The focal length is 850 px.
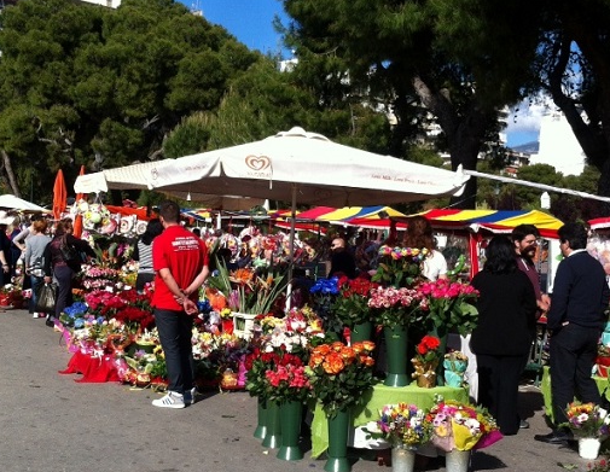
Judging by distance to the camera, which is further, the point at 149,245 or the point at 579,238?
the point at 149,245

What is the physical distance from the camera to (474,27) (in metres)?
13.7

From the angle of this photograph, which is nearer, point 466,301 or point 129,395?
point 466,301

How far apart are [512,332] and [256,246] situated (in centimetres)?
490

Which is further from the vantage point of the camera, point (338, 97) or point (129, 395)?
point (338, 97)

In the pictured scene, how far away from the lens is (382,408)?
555 centimetres

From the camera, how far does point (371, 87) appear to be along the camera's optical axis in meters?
18.8

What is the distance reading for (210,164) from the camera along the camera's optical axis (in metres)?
7.36

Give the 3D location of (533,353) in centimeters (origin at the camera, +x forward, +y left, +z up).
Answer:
(1026, -279, -143)

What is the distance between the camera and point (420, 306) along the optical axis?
5791 mm

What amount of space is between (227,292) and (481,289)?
325 cm

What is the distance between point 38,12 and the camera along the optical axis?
39.7 metres

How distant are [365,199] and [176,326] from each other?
2950 millimetres

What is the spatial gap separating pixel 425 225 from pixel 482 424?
6.81 feet

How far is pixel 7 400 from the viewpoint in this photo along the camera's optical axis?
757 cm

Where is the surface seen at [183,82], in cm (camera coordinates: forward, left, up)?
(3673, 526, 661)

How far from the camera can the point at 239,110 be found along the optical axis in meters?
28.0

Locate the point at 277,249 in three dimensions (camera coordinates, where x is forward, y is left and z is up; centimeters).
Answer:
(1052, 35, -17)

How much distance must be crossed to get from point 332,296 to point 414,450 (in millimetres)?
1963

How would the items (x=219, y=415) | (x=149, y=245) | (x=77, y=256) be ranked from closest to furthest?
(x=219, y=415)
(x=149, y=245)
(x=77, y=256)

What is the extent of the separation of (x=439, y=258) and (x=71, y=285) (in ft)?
23.5

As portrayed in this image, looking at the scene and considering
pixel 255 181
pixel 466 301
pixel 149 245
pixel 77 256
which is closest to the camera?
pixel 466 301

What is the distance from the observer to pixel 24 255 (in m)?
14.1
